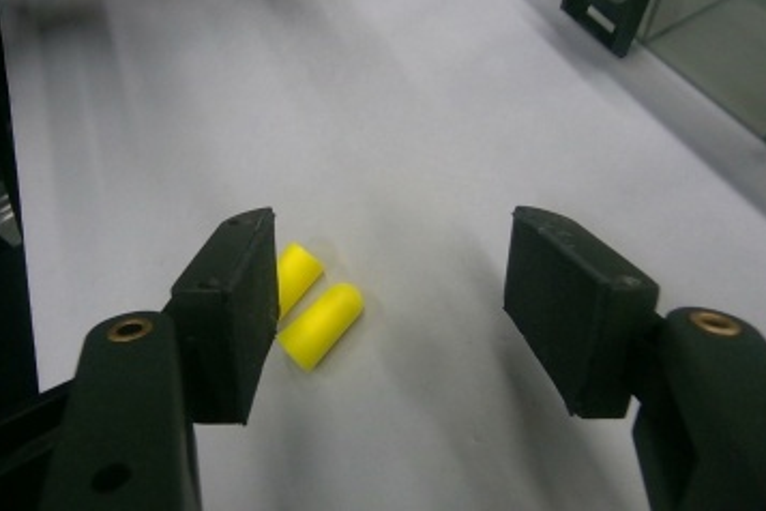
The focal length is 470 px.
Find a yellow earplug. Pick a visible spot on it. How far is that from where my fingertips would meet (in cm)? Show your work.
Where the fingertips would meet: pixel (396, 280), depth ~ 11.2 cm
Yellow earplug: pixel (312, 333), depth ~ 11.9 cm
Forward = object depth - fingertip depth = 11.9 - 11.2 = 0.7 cm
Right of the fingertips ~ -2.1 cm
Down from the fingertips ~ 1.4 cm
Distance = sqrt(forward**2 + right**2 + down**2) = sqrt(0.7**2 + (-2.1)**2 + 1.4**2) = 2.6 cm
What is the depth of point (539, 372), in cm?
11.1
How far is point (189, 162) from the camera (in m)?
0.170
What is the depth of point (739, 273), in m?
0.108
